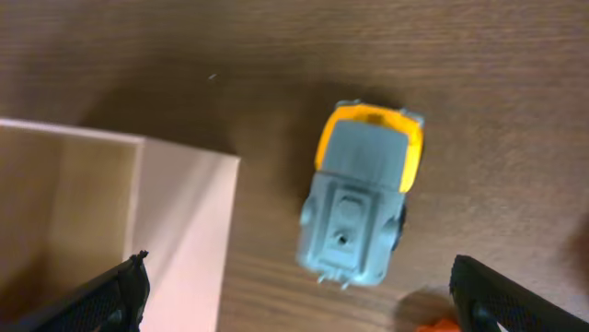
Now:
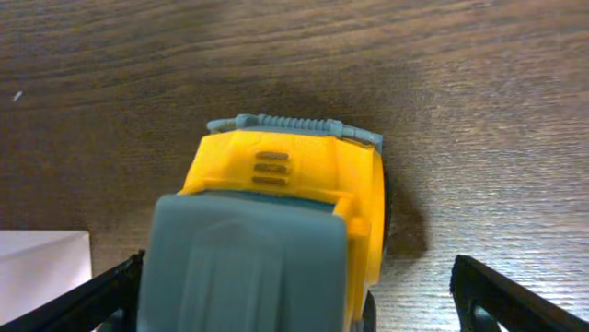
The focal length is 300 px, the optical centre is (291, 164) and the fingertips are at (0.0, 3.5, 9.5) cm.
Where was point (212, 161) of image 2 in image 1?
[347, 115]
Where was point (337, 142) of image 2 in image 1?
[402, 117]
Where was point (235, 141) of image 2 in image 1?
[357, 109]
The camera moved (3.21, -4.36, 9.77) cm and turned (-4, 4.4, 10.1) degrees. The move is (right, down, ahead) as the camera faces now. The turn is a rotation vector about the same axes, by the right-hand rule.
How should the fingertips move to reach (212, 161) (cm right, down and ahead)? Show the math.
Same point in image 1: (347, 115)
Lens distortion: small
With the camera's turn undone = (347, 115) rotated by (4, -4.4, -10.1) degrees = (313, 87)
Shift in x = 313 - 212 = 101 px
Pixels from centre = 313 - 291 = 22 px
Depth = (focal length * move right - pixels from centre * move ahead) / shift = (300 * 3.21 - 22 * 9.77) / 101 = (963 - 214.94) / 101 = 748.06 / 101 = 7.4 cm
Right of the camera = (x - centre x) * depth / focal length = (212 - 291) * 7.4 / 300 = -1.9 cm
Down from the camera = (y - centre y) * depth / focal length = (161 - 164) * 7.4 / 300 = -0.1 cm
Offset = (right, down, depth) - fingertips = (-1.9, -0.1, 7.4) - (0.0, 3.5, 9.5) = (-1.9, -3.6, -2.1) cm
Would the fingertips close on that exact spot? no
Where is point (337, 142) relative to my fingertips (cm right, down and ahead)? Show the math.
Same point in image 1: (402, 117)
Lens distortion: small
With the camera's turn undone = (402, 117) rotated by (4, -4.4, -10.1) degrees = (366, 80)
Shift in y = 80 - 142 = -62 px
Pixels from centre = 80 - 164 = -84 px
Depth = (focal length * move down - pixels from centre * move ahead) / shift = (300 * (-4.36) - (-84) * 9.77) / (-62) = (-1308 - (-820.68)) / (-62) = -487.32 / (-62) = 7.9 cm
Right of the camera = (x - centre x) * depth / focal length = (337 - 291) * 7.9 / 300 = 1.2 cm
Down from the camera = (y - centre y) * depth / focal length = (142 - 164) * 7.9 / 300 = -0.6 cm
Offset = (right, down, depth) - fingertips = (1.2, -0.6, 7.9) - (0.0, 3.5, 9.5) = (1.2, -4.1, -1.6) cm
Would the fingertips close on that exact spot? no
